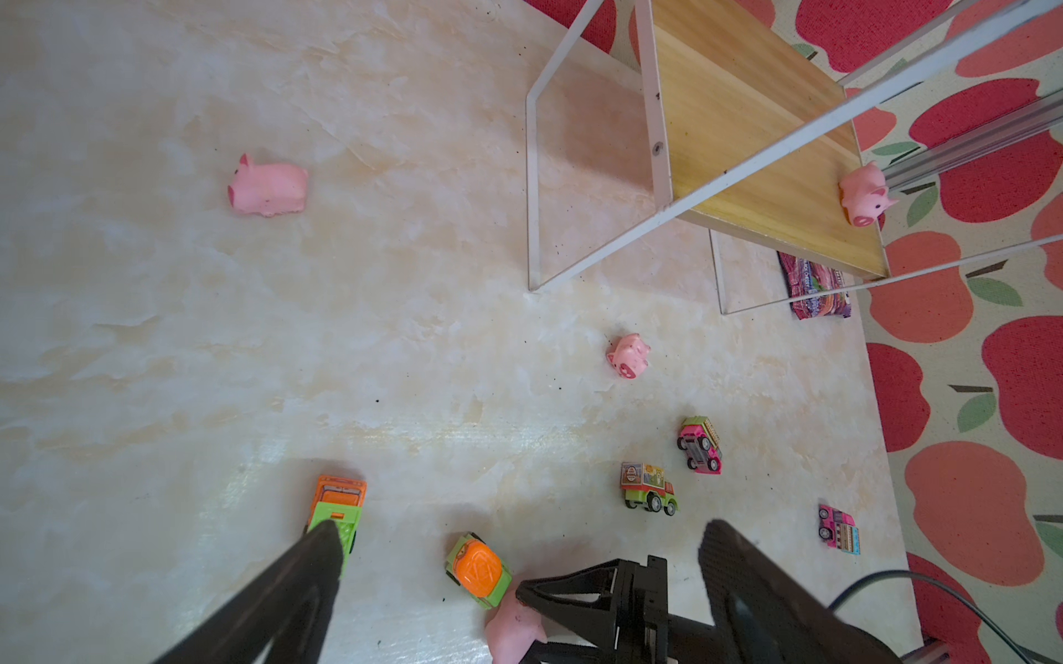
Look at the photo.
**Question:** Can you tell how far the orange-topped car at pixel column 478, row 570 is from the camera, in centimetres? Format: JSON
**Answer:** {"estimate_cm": 24.3}

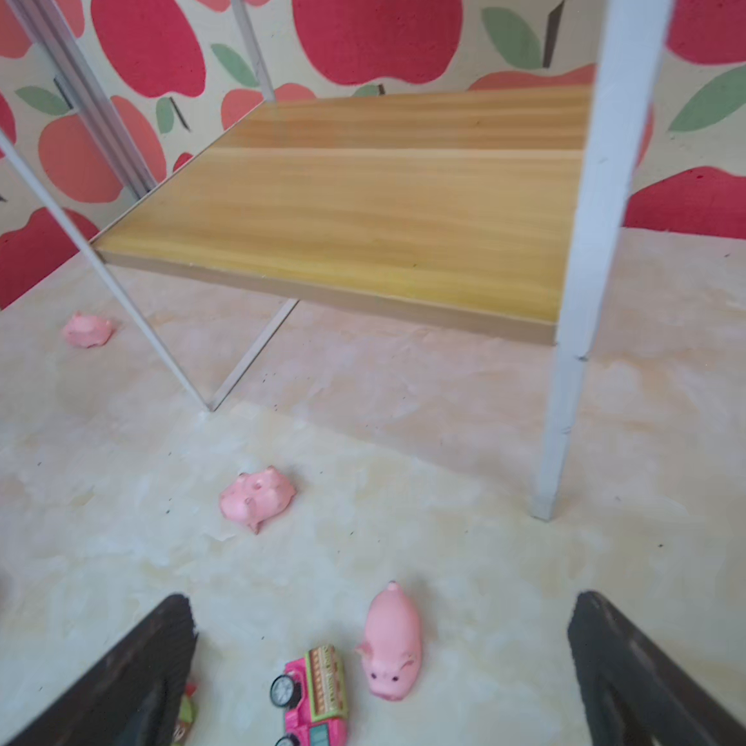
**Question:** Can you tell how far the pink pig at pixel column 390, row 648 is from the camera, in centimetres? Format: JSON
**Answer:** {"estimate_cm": 22.5}

